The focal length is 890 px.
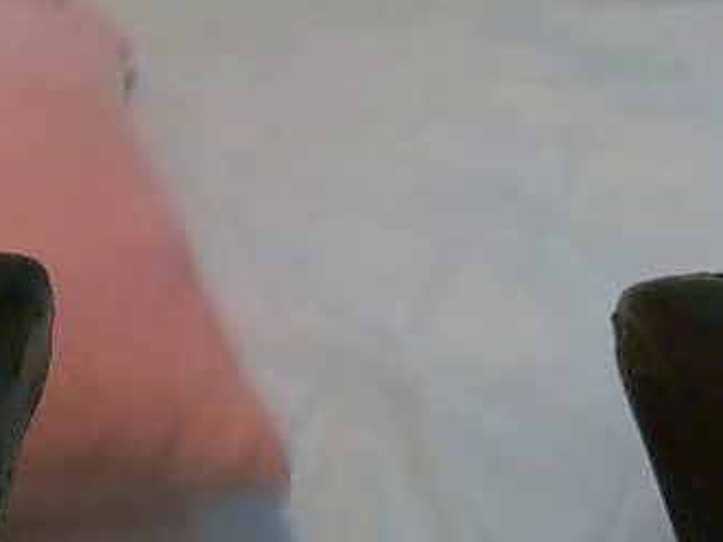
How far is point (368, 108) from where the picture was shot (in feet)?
1.820

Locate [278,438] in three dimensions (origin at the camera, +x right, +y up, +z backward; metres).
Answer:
(-0.028, -0.056, -0.299)

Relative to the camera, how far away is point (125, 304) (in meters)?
0.281

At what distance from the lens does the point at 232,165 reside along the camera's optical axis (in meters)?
0.507

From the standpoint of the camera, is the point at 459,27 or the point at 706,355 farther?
the point at 459,27

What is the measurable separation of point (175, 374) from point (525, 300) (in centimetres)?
18.4

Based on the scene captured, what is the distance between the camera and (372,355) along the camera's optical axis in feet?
1.251

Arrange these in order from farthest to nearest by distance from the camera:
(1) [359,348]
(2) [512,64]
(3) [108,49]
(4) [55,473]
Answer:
(2) [512,64]
(3) [108,49]
(1) [359,348]
(4) [55,473]

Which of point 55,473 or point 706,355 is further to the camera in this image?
point 55,473

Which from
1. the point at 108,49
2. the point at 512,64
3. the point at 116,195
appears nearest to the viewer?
the point at 116,195

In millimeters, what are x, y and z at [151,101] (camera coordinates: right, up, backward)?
(-142, 114, -583)

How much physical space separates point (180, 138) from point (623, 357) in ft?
1.514

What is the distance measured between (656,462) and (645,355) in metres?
0.011

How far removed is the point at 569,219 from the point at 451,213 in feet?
0.188

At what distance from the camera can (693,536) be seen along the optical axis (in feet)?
0.296

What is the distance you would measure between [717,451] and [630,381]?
0.019m

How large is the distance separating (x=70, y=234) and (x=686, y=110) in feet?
1.236

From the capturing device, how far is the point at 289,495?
1.079 ft

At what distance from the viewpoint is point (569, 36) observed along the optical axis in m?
0.617

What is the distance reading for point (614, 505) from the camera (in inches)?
13.75

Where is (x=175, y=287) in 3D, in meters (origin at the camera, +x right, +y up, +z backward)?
(-0.065, -0.006, -0.306)

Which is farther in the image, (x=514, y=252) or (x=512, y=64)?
(x=512, y=64)

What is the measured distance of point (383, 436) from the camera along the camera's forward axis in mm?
352
